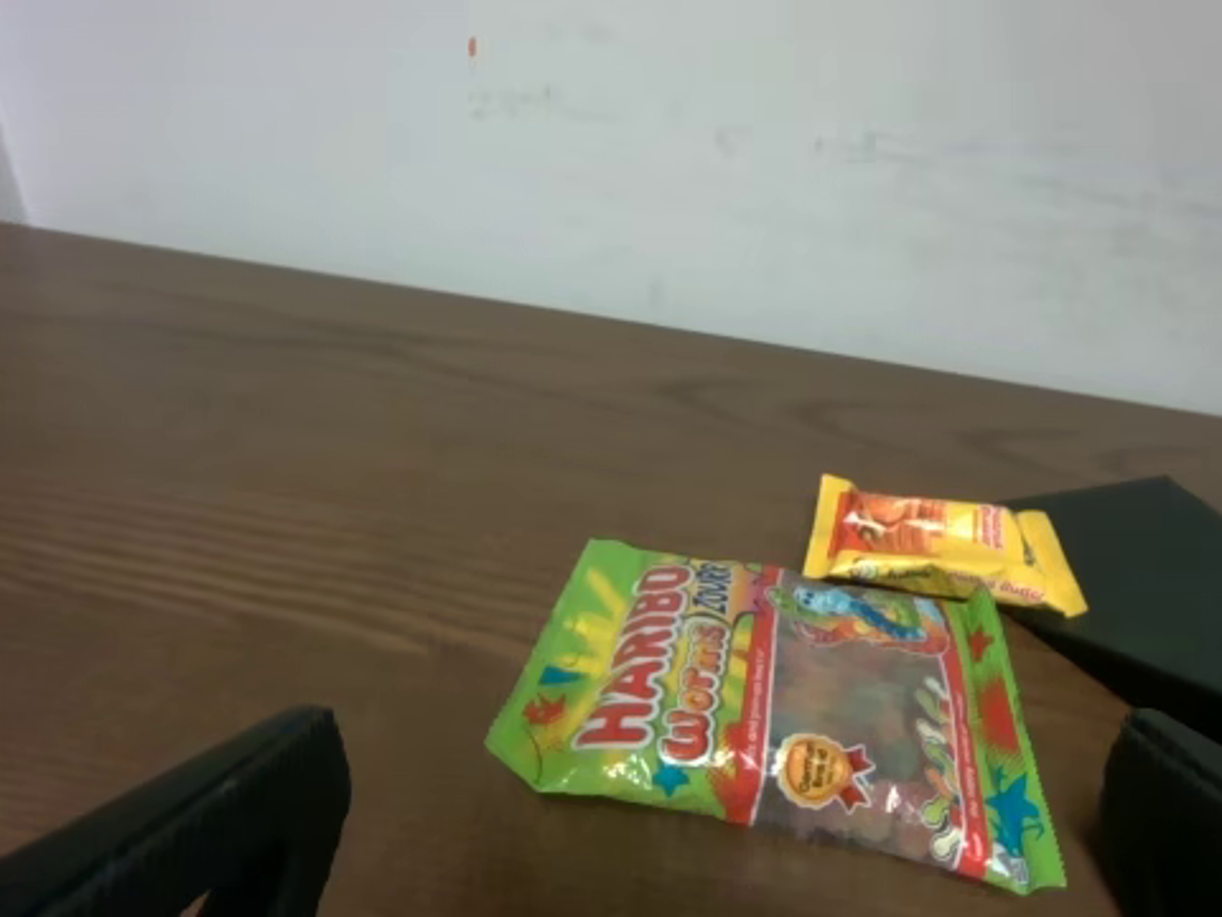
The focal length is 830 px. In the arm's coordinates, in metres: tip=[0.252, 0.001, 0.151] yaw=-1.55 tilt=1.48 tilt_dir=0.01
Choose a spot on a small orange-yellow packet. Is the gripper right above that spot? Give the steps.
Small orange-yellow packet: at (943, 548)
Going straight down, the gripper lands: below the picture
Error right in the picture ≈ 0.124 m
Error up in the picture ≈ 0.237 m
Picture right, in the arm's axes = (cos(yaw), sin(yaw)) = (cos(-1.55), sin(-1.55)) = (0.021, -1.000)
Picture up, in the arm's axes = (-sin(yaw), cos(yaw)) = (1.000, 0.021)
Move = error right × picture right + error up × picture up = 0.124 × (0.021, -1.000) + 0.237 × (1.000, 0.021) = (0.240, -0.119) m
New position = tip + move = (0.252, 0.001) + (0.240, -0.119) = (0.492, -0.118) m
Distance to move = √(0.240² + (-0.119)²) = 0.268 m
Lined up (within 0.02 m)? 0.268 ≥ 0.02, so no
